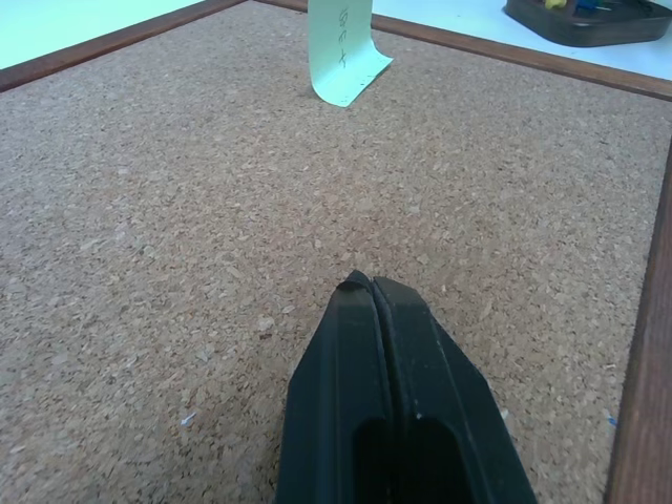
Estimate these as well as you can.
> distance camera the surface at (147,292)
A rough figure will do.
11 cm
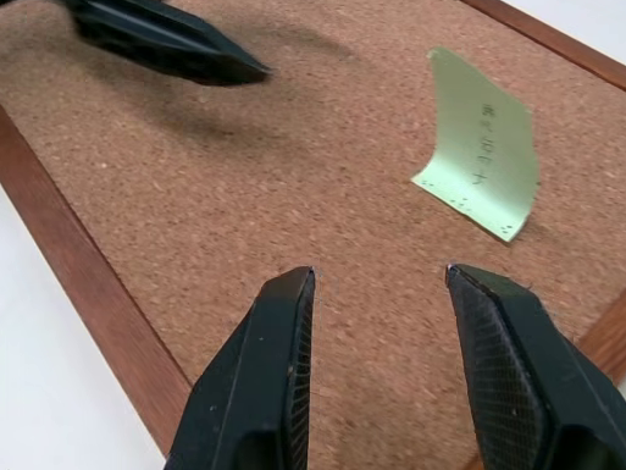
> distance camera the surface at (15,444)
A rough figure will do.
16 cm
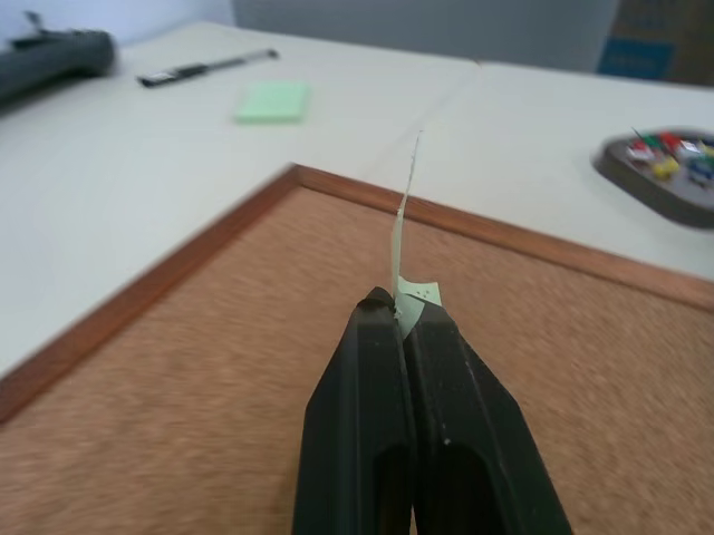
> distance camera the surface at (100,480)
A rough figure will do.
13 cm
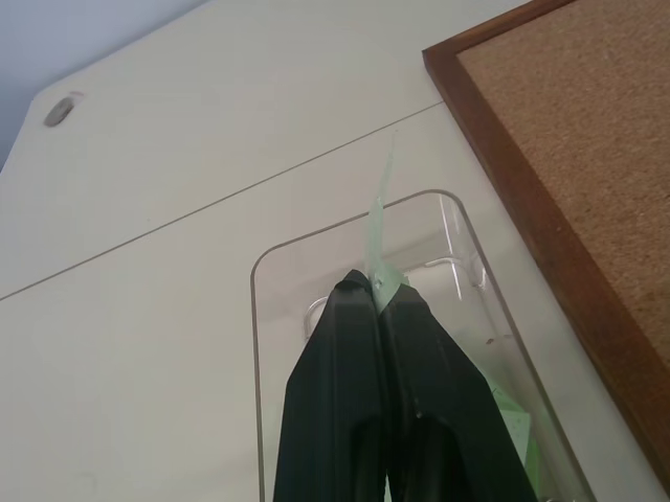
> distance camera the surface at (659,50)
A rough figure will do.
22 cm
